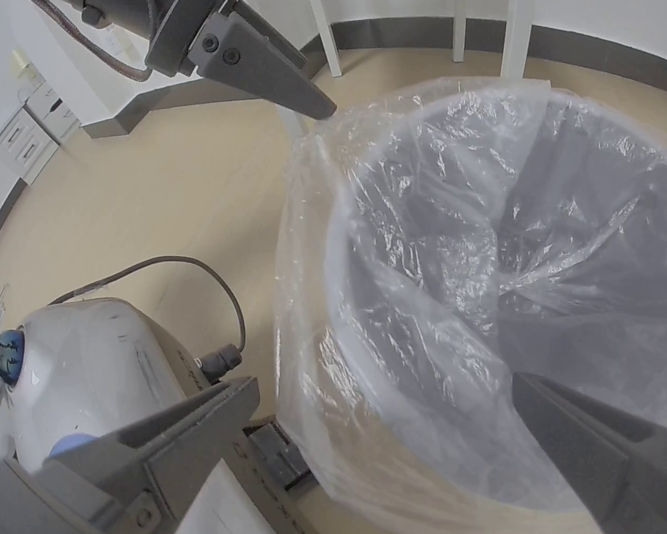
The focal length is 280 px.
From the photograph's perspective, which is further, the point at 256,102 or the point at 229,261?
the point at 256,102

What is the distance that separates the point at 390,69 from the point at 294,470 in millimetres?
814

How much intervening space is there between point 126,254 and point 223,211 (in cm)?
28.9

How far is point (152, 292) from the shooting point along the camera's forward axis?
0.49 meters

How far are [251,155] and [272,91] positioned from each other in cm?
52.7

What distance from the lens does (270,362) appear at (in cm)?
36.8

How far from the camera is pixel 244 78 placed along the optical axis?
4.00 inches

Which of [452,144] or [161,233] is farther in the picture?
[161,233]

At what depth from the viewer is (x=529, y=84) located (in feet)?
0.43

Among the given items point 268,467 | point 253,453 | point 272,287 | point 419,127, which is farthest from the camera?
point 272,287

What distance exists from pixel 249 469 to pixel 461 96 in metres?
0.26

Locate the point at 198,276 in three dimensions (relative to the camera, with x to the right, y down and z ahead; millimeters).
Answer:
(-240, 19, 474)

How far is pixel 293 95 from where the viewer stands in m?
0.12

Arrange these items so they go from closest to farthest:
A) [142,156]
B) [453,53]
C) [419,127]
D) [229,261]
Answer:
[419,127] → [229,261] → [453,53] → [142,156]

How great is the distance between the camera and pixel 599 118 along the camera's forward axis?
0.367ft

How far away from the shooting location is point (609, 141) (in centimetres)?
11.2

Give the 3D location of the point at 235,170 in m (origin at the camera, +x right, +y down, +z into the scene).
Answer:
(-0.221, -0.207, 0.579)

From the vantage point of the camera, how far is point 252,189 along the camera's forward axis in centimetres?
52.9

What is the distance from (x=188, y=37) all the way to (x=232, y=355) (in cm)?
27.4

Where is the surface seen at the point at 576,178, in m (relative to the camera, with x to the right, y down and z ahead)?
(0.173, -0.062, 0.145)

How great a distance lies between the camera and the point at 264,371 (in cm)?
36.4

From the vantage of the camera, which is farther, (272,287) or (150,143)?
(150,143)

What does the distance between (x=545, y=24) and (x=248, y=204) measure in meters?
0.84
